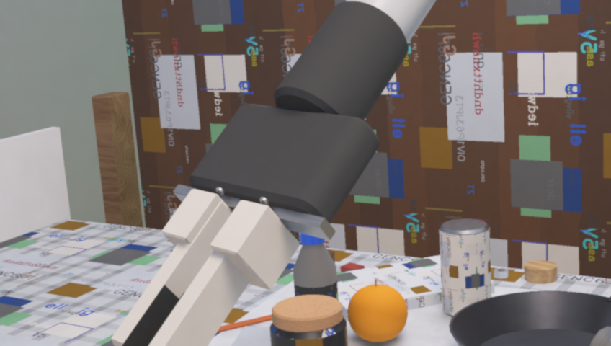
From the camera's point of view, which is nearer: the jar at pixel (308, 322) or the cylinder at pixel (540, 272)? -> the jar
Tell me how far it is between the nut at pixel (501, 273) and the can at pixel (464, 263). -> 19 cm
What depth does the camera see the nut at pixel (501, 273) at? -> 148 cm
